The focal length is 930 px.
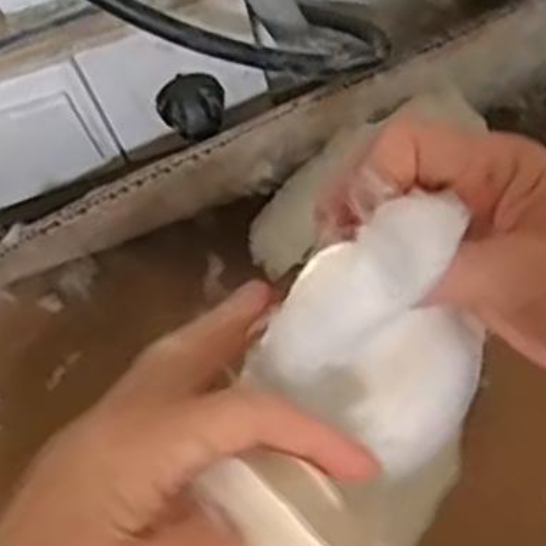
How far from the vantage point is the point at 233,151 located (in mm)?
469

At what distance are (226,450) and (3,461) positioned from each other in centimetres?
35.1

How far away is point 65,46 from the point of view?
1.523 ft

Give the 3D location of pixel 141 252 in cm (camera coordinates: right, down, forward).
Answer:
(-8.3, -1.2, 62.6)

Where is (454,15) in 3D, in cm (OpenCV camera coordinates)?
(10.3, -14.4, 52.5)

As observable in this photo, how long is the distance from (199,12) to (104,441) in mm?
292

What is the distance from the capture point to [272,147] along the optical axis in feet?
1.557

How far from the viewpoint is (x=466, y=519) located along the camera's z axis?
0.471 m

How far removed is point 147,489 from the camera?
0.234 m

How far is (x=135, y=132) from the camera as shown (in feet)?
1.744

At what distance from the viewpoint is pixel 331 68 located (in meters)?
0.423

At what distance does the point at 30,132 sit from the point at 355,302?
0.920 feet

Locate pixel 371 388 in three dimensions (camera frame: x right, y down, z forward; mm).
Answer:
(35, 41, 320)

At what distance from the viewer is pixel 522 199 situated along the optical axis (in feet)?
0.962

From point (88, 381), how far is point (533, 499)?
279 mm

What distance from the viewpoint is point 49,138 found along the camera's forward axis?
1.645ft
